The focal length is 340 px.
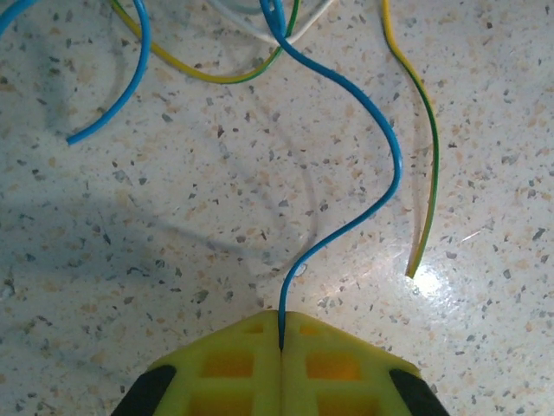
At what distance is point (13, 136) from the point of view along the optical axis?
89 millimetres

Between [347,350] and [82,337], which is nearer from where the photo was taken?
[347,350]

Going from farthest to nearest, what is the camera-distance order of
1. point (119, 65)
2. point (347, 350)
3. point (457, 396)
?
point (457, 396) > point (119, 65) > point (347, 350)

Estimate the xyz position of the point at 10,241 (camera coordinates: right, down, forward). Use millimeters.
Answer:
(-73, 9, 91)

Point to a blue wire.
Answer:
[396, 156]

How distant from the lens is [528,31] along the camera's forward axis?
11.0 centimetres

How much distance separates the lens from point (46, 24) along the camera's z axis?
0.292ft

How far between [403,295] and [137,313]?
0.082m

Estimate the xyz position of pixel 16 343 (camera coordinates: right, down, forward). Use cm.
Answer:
(-7.2, 3.8, 9.2)

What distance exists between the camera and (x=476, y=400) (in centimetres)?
11.5

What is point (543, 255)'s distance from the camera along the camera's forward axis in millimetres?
116

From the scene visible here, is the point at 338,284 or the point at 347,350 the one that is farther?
the point at 338,284

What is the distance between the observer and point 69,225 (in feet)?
0.304

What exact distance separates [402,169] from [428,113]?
19 mm

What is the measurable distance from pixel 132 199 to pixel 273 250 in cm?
4.3

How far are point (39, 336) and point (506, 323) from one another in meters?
0.147

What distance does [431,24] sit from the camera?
0.105 m

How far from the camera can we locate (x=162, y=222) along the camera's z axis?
96 mm
